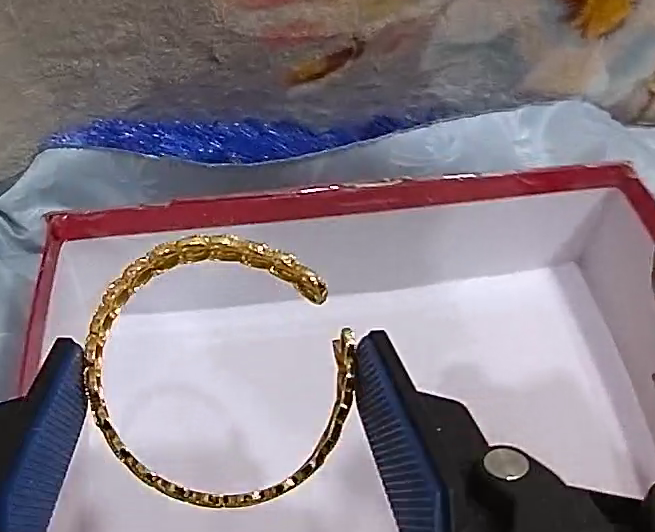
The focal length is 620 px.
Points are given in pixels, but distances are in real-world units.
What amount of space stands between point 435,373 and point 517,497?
0.280m

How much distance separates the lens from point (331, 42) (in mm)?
362

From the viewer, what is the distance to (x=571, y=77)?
1.369 feet

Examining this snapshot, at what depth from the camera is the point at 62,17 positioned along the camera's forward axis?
0.307 m

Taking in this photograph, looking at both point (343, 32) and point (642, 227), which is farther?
point (343, 32)

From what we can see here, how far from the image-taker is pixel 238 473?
0.301 metres

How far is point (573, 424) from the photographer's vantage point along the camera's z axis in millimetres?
332

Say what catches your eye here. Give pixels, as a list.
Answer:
- gold open bangle [207, 493]

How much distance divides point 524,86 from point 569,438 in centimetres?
24.3

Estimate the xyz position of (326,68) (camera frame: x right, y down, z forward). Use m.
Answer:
(0.001, -0.125, 0.380)

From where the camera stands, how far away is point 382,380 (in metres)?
0.104

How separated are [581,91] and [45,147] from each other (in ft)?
1.288

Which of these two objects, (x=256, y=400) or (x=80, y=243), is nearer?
(x=80, y=243)

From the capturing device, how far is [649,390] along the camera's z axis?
0.325 metres

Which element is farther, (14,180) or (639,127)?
(639,127)

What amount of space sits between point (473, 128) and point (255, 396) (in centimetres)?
22.0

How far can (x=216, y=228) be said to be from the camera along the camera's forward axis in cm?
30.6

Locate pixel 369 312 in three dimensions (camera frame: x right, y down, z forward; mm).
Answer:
(25, 28, 367)
